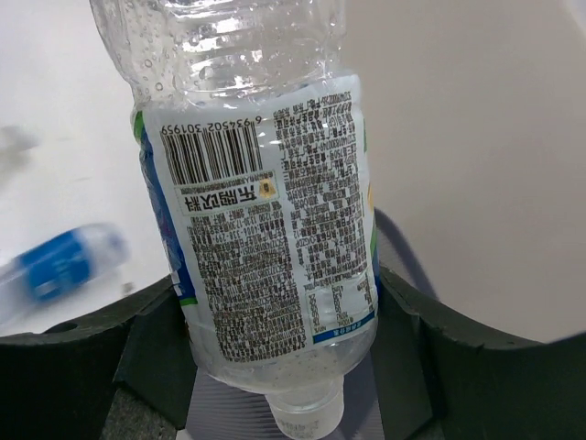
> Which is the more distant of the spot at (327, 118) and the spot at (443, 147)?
It's the spot at (443, 147).
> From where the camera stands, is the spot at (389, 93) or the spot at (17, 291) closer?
The nearer one is the spot at (17, 291).
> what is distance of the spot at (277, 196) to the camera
The spot at (277, 196) sits about 8.2 centimetres away.
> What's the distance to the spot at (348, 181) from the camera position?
Looks like 8.8 centimetres.
